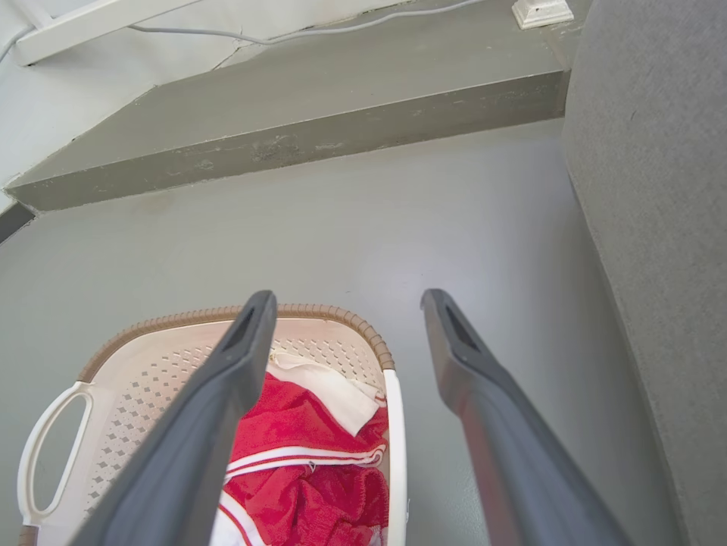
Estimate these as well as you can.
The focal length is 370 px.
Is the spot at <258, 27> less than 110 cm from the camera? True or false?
True.
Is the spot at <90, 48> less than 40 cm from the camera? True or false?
False.
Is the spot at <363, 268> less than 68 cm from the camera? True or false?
True.
